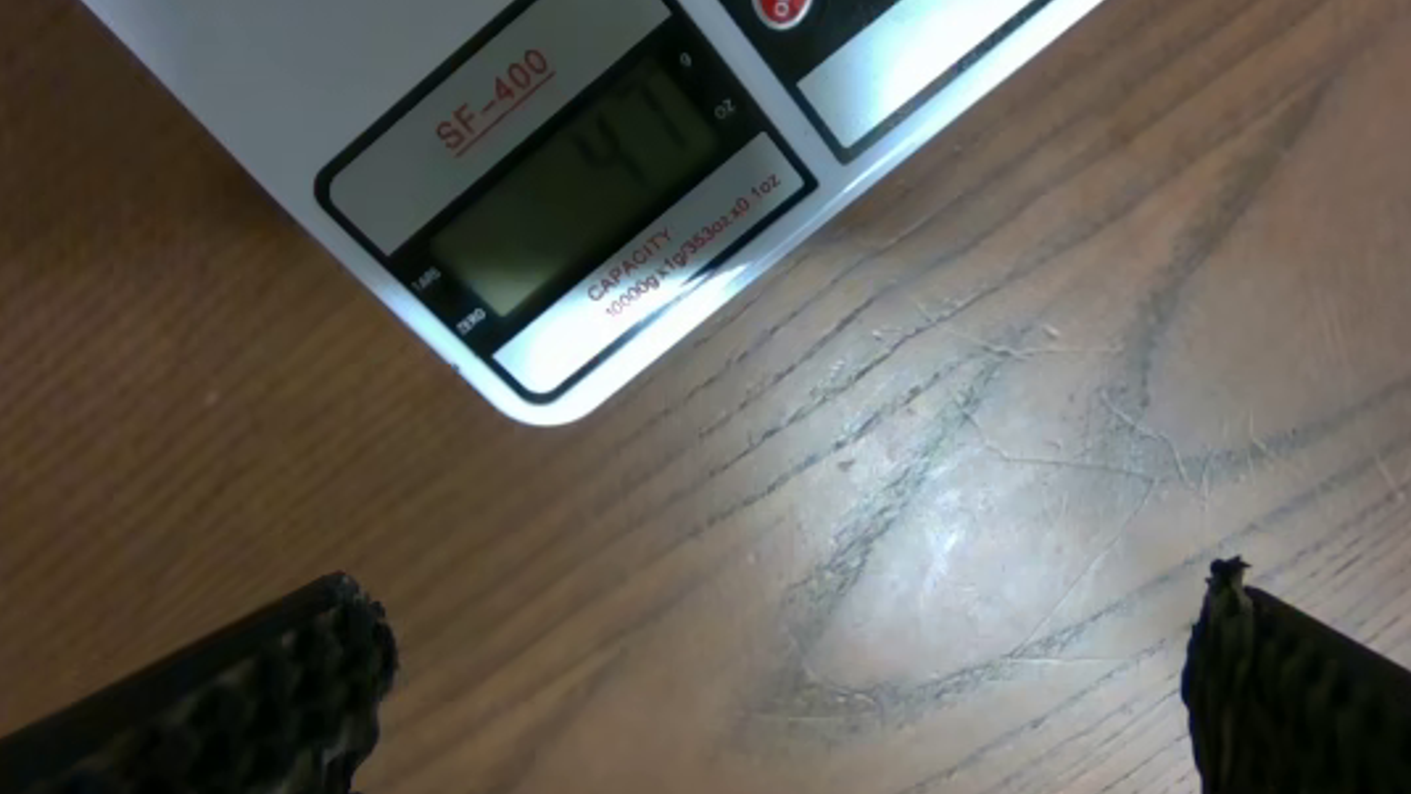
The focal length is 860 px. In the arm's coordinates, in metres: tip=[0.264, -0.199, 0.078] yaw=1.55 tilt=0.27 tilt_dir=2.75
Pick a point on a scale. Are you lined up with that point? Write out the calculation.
Scale: at (563, 77)
Where the gripper would land: (749, 406)
Error right in the picture ≈ -0.032 m
Error up in the picture ≈ 0.064 m
Picture right, in the arm's axes = (cos(yaw), sin(yaw)) = (cos(1.55), sin(1.55)) = (0.021, 1.000)
Picture up, in the arm's axes = (-sin(yaw), cos(yaw)) = (-1.000, 0.021)
Move = error right * picture right + error up * picture up = -0.032 * (0.021, 1.000) + 0.064 * (-1.000, 0.021) = (-0.065, -0.031) m
Target = tip + move = (0.264, -0.199) + (-0.065, -0.031) = (0.199, -0.230) m
Distance to move = sqrt((-0.065)^2 + (-0.031)^2) = 0.072 m
Lined up (within 0.02 m)? 0.072 >= 0.02, so no
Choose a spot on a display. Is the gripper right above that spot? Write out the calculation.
Display: at (626, 156)
Where the gripper would land: (749, 406)
Error right in the picture ≈ -0.022 m
Error up in the picture ≈ 0.052 m
Picture right, in the arm's axes = (cos(yaw), sin(yaw)) = (cos(1.55), sin(1.55)) = (0.021, 1.000)
Picture up, in the arm's axes = (-sin(yaw), cos(yaw)) = (-1.000, 0.021)
Move = error right * picture right + error up * picture up = -0.022 * (0.021, 1.000) + 0.052 * (-1.000, 0.021) = (-0.052, -0.021) m
Target = tip + move = (0.264, -0.199) + (-0.052, -0.021) = (0.212, -0.220) m
Distance to move = sqrt((-0.052)^2 + (-0.021)^2) = 0.056 m
Lined up (within 0.02 m)? 0.056 >= 0.02, so no
